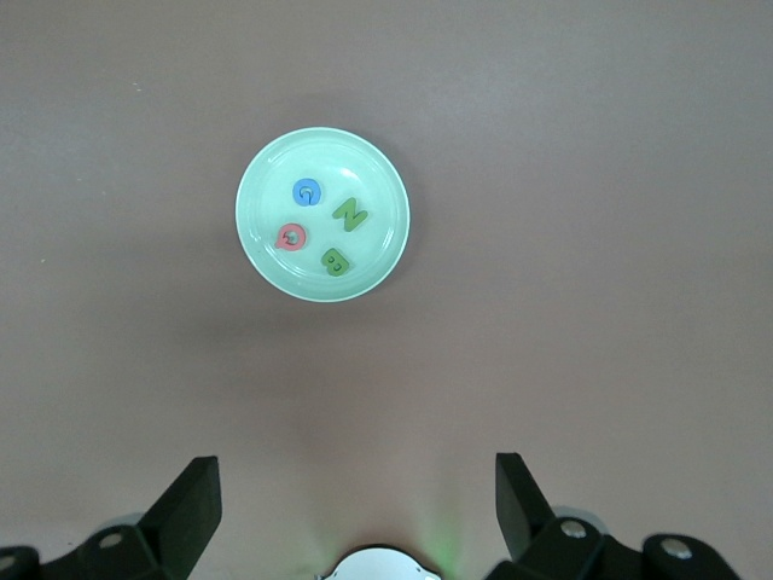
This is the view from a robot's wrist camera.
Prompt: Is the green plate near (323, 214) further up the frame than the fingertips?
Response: Yes.

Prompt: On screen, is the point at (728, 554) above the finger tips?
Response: No.

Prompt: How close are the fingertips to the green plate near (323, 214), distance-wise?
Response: 0.421 m.

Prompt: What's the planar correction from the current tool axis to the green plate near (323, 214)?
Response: 0.063 m to the left and 0.105 m up.

